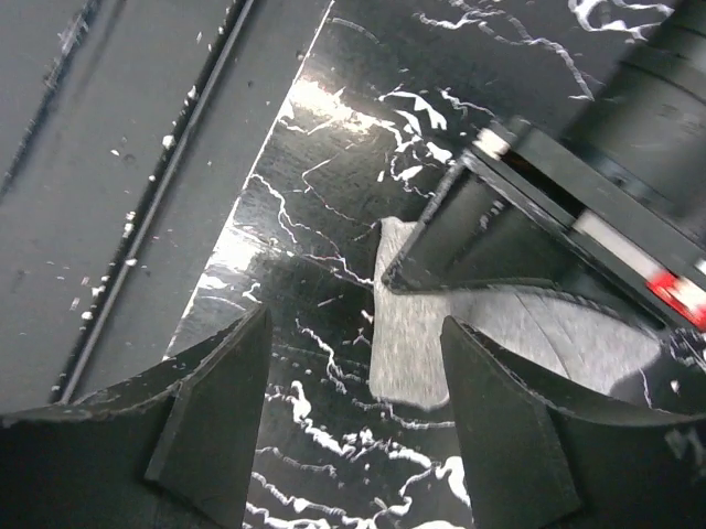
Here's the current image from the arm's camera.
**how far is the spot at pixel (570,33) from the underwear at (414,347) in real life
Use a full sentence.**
The straight-line distance between the underwear at (414,347) and the spot at pixel (570,33) is 20.2 cm.

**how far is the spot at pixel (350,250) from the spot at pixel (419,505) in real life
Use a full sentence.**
The straight-line distance between the spot at pixel (419,505) and the spot at pixel (350,250) is 15.6 cm.

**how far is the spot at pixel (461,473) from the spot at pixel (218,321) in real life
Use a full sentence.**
The straight-line distance between the spot at pixel (218,321) and the spot at pixel (461,473) is 16.7 cm.

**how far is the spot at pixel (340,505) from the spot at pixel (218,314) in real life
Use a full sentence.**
The straight-line distance between the spot at pixel (218,314) and the spot at pixel (340,505) is 13.0 cm.

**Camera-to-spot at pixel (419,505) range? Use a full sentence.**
Looking through the camera, the spot at pixel (419,505) is about 25.3 cm away.

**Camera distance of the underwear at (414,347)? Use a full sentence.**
The underwear at (414,347) appears at a camera distance of 24.1 cm.

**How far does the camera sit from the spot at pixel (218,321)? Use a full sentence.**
The distance from the camera to the spot at pixel (218,321) is 23.2 cm.

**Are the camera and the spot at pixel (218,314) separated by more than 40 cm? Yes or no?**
No

